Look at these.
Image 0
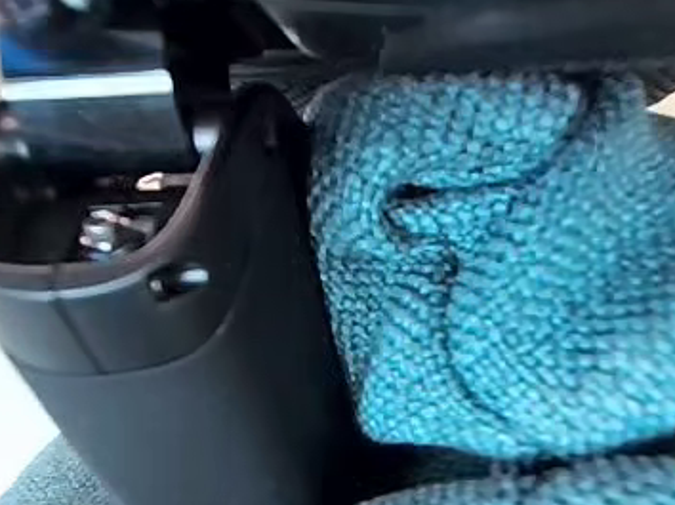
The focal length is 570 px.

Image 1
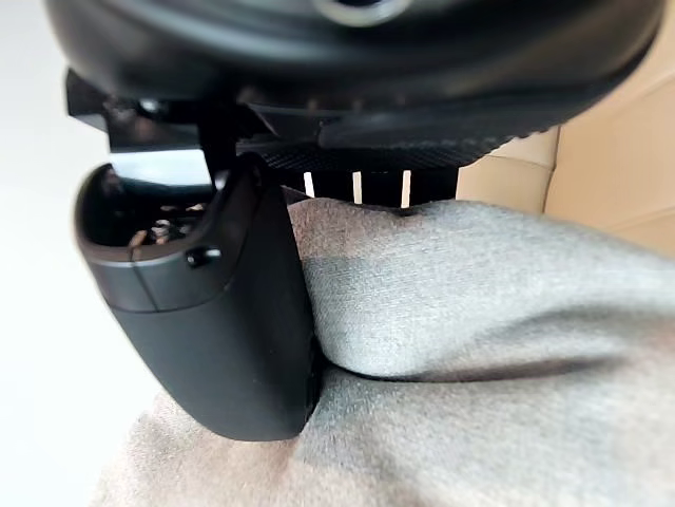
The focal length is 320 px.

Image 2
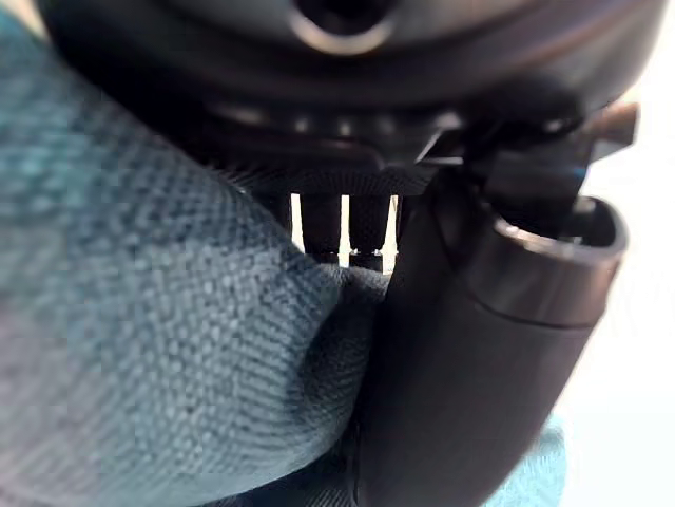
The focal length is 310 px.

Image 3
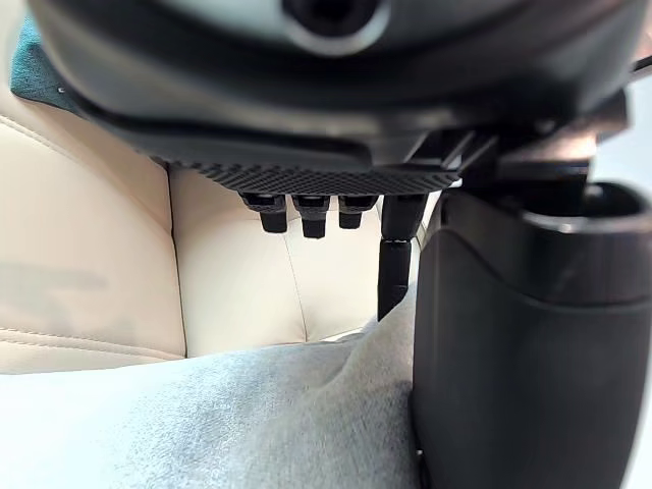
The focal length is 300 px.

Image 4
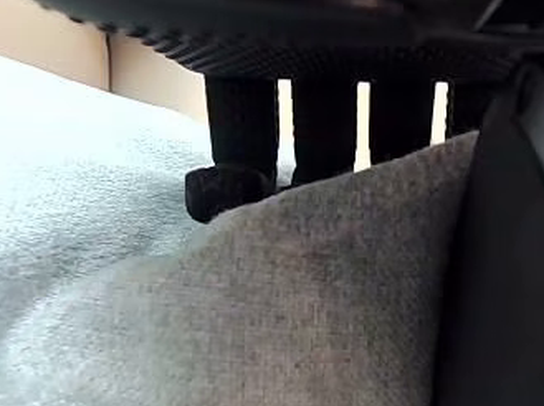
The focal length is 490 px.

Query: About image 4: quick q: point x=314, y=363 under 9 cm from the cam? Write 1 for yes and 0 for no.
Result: 1
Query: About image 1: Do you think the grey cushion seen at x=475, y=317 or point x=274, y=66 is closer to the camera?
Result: Pretty sure it's point x=274, y=66.
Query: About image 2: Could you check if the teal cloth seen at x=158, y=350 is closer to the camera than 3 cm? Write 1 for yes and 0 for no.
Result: 0
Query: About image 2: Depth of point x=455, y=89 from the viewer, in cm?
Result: About 4.5 cm from the camera.
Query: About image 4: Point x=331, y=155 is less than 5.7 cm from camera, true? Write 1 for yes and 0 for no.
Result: 0
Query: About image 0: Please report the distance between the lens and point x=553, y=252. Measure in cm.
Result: Roughly 6.0 cm from the viewpoint.
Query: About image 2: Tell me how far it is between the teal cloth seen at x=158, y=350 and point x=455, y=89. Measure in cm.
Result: Straight line: 5.4 cm.
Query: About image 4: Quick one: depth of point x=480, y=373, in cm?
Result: Roughly 6.2 cm from the viewpoint.
